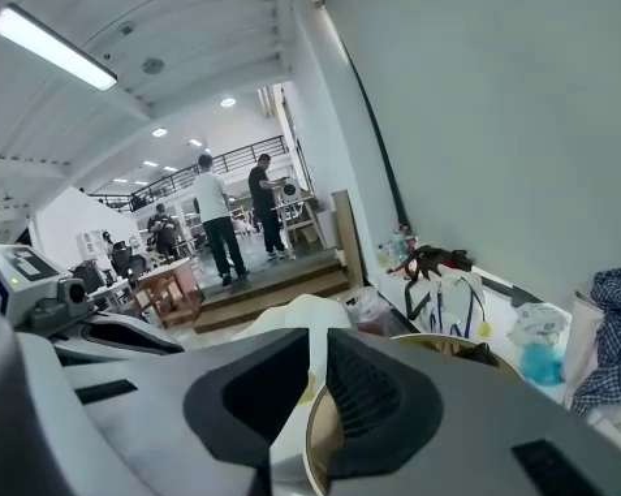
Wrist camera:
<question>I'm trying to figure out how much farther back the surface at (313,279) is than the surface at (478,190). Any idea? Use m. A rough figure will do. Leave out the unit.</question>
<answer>1.7</answer>
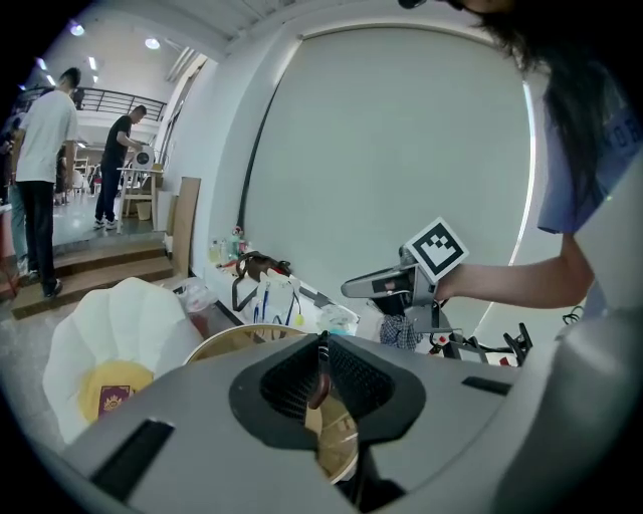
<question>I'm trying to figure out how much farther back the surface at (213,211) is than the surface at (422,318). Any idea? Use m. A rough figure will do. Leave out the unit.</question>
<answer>0.8</answer>
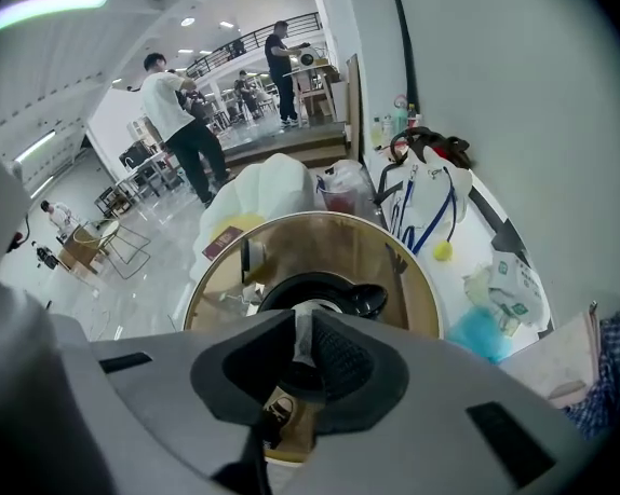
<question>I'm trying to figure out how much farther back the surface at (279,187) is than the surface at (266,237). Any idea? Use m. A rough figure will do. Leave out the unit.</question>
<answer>0.2</answer>
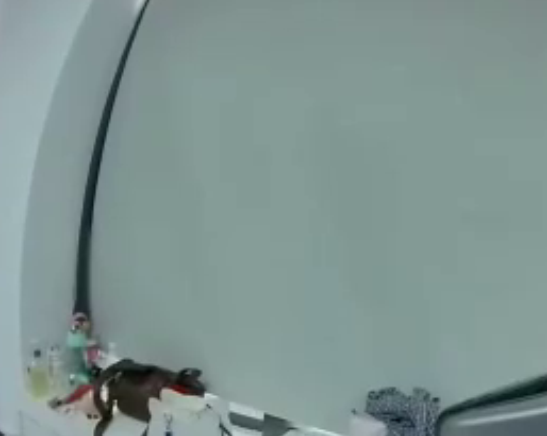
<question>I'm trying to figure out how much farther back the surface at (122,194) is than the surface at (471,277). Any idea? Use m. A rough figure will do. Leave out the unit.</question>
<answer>0.5</answer>
